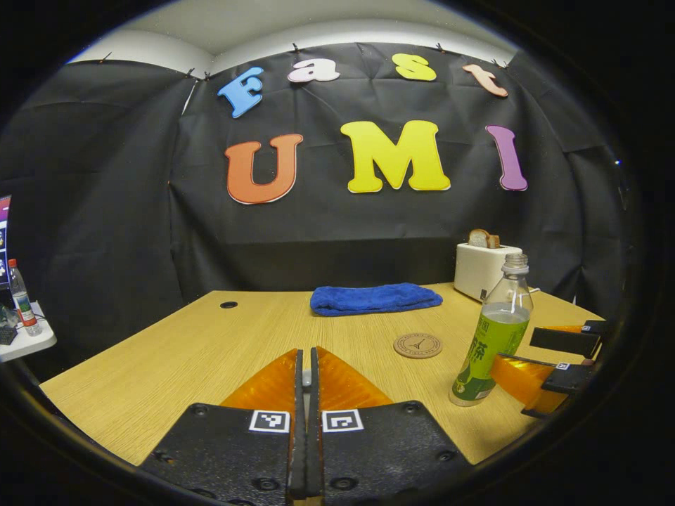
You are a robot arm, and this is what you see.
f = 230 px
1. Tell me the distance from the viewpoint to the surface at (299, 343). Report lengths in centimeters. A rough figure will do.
38
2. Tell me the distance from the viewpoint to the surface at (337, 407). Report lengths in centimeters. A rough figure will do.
8
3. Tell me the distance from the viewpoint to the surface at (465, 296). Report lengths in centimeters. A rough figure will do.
55
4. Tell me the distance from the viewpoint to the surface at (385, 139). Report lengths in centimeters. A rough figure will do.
64
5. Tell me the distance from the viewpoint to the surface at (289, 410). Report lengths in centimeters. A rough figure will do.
7
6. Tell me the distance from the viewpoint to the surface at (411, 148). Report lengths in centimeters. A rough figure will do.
63
